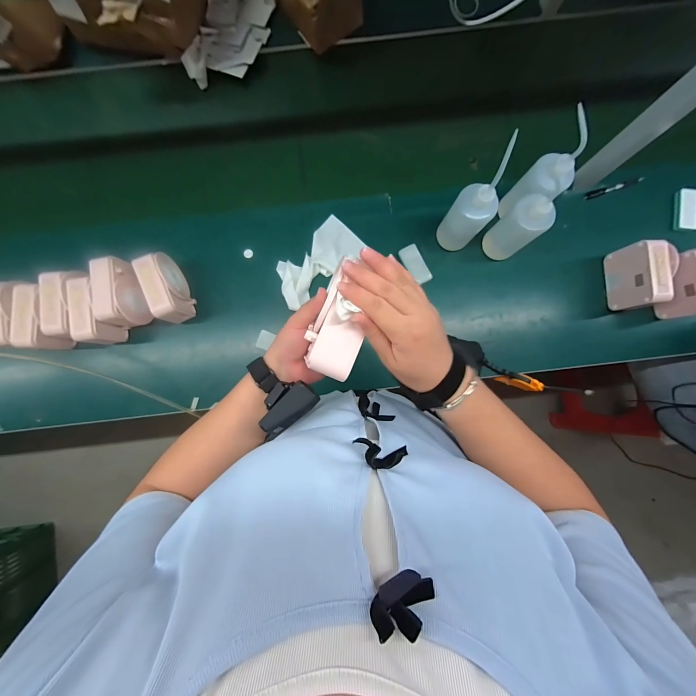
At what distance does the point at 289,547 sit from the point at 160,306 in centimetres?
53.6

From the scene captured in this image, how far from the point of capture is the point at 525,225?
21.28 inches

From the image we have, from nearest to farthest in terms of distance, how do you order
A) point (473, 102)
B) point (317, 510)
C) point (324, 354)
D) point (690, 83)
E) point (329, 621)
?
1. point (329, 621)
2. point (317, 510)
3. point (324, 354)
4. point (690, 83)
5. point (473, 102)

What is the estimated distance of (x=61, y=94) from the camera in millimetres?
794

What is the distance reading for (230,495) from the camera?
0.731 ft

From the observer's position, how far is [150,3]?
56.9 cm

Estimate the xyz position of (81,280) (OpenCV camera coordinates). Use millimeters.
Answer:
(-519, -131, 570)

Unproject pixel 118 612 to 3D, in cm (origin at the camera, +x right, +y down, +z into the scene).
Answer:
(-13.8, 15.9, 17.6)

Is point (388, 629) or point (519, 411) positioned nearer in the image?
point (388, 629)

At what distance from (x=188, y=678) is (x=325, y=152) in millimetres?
834

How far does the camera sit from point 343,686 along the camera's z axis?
0.481 ft

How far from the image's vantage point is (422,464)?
0.263m

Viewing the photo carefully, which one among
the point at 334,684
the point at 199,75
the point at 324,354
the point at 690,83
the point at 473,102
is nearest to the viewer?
the point at 334,684

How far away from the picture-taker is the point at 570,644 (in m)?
0.175

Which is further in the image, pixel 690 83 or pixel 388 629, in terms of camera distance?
pixel 690 83

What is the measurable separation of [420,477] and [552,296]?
0.628 metres

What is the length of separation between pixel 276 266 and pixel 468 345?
466mm

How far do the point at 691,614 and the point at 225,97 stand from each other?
2235 millimetres

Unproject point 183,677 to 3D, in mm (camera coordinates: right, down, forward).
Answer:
(-82, 165, 146)

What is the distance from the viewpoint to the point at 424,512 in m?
0.221

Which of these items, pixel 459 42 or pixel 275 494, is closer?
pixel 275 494

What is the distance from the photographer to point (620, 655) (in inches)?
6.78

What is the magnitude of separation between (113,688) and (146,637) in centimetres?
2.0
